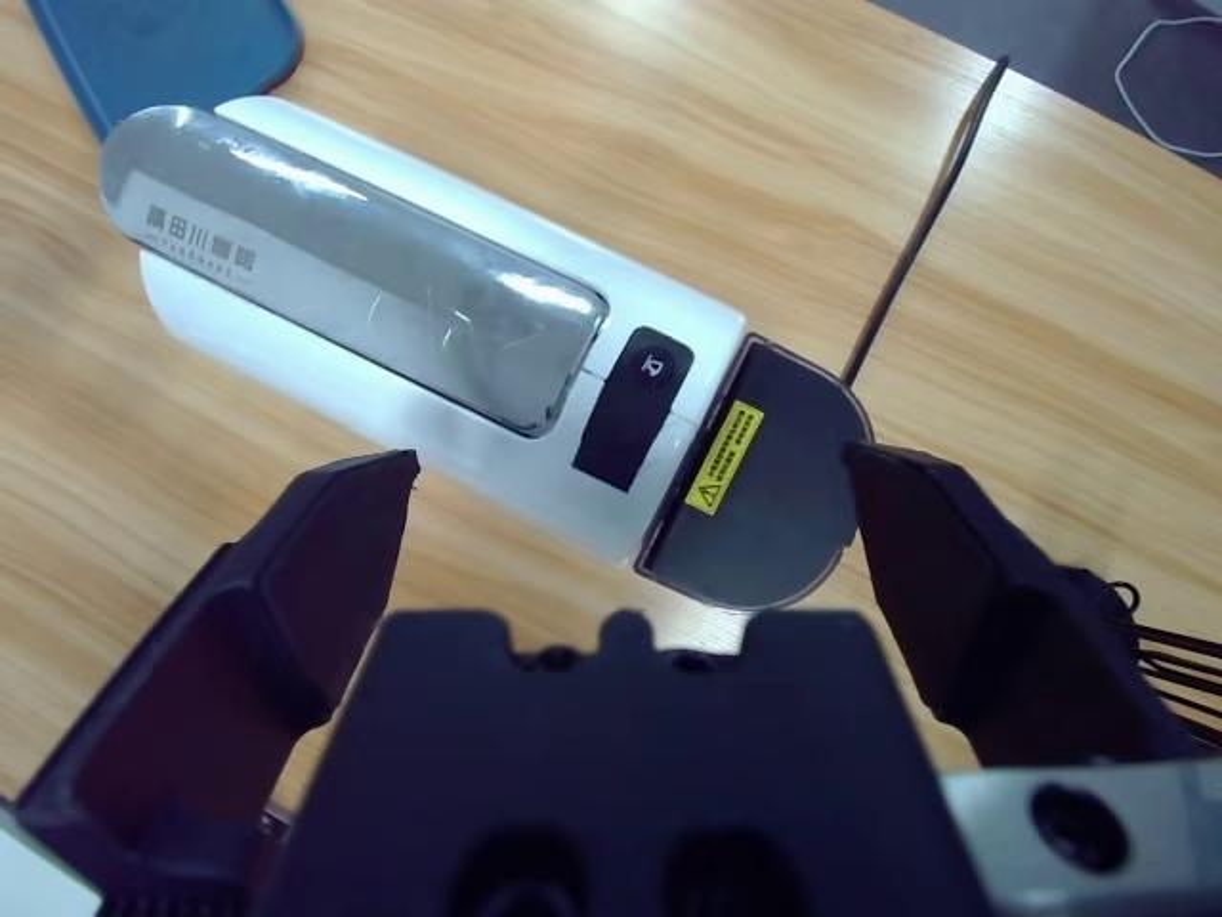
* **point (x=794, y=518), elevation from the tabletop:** 0.167 m
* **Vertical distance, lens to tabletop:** 0.388 m
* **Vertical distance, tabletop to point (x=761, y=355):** 0.168 m
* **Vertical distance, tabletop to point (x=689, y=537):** 0.168 m
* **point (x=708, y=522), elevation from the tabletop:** 0.167 m
